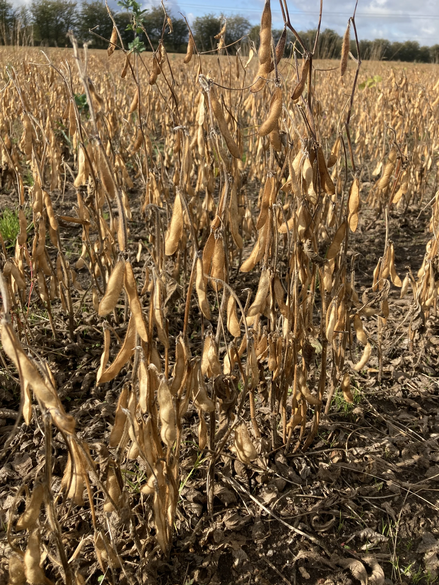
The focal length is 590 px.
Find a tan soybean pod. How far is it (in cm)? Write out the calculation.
Pixel: (134, 301)
Endpoints: (126, 263), (144, 340)
Span in pixels = √((144 - 126)² + (340 - 263)²) = 79 px
Real span ≈ 5.3 cm
Distance from the camera = focal length × real span / span in pixels = 590 × 5.3 / 79 = 39.6 cm
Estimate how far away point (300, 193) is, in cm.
48.2
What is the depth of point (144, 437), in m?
0.432
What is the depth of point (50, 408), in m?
0.360
